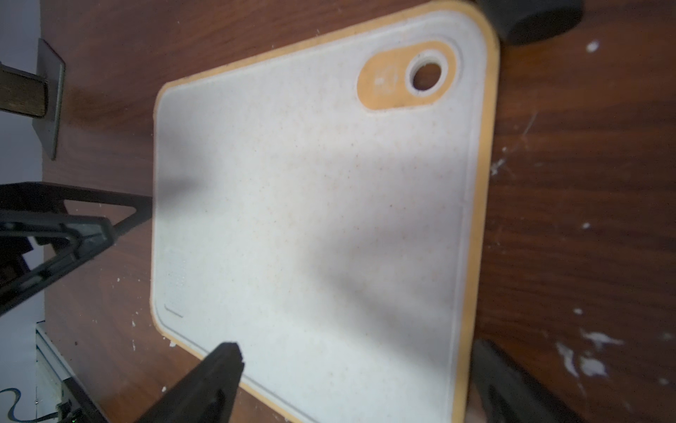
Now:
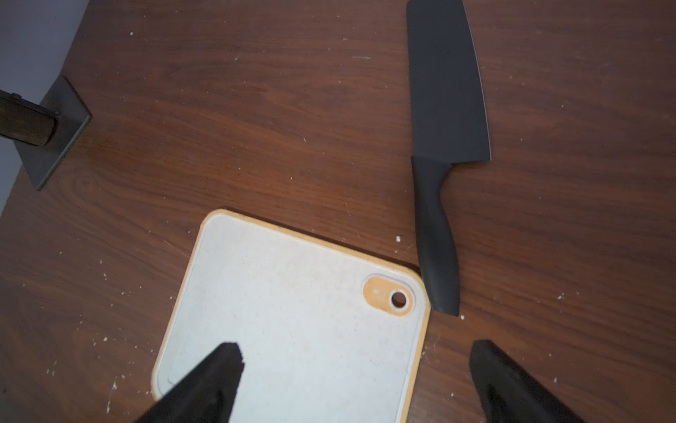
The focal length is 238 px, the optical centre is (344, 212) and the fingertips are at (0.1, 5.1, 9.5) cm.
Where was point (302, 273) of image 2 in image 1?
[266, 115]
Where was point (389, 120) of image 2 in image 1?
out of view
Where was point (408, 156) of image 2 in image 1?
out of view
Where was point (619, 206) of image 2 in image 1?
out of view
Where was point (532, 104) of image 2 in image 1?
out of view
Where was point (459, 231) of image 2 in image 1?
out of view
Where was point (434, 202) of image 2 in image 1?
out of view
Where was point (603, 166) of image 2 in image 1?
out of view
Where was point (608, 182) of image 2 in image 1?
out of view
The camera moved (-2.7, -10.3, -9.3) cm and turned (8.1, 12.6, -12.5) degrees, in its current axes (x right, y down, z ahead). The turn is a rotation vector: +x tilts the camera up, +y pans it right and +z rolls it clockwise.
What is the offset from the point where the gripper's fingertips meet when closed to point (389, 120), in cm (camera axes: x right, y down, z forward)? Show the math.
In image 1: out of view, so can't triangulate
Depth by eye ≈ 24.3 cm
Right of the camera ≈ 4.6 cm
Down from the camera ≈ -8.7 cm
Offset = (right, down, depth) - fingertips = (4.6, -8.7, 24.3) - (0.1, 5.1, 9.5) = (4.5, -13.8, 14.8) cm
Would the fingertips close on that exact spot? no
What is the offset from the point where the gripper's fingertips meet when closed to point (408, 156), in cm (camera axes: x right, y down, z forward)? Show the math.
In image 1: out of view, so can't triangulate
Depth by eye ≈ 23.1 cm
Right of the camera ≈ 6.2 cm
Down from the camera ≈ -5.0 cm
Offset = (right, down, depth) - fingertips = (6.2, -5.0, 23.1) - (0.1, 5.1, 9.5) = (6.1, -10.1, 13.6) cm
Would the fingertips close on that exact spot? no
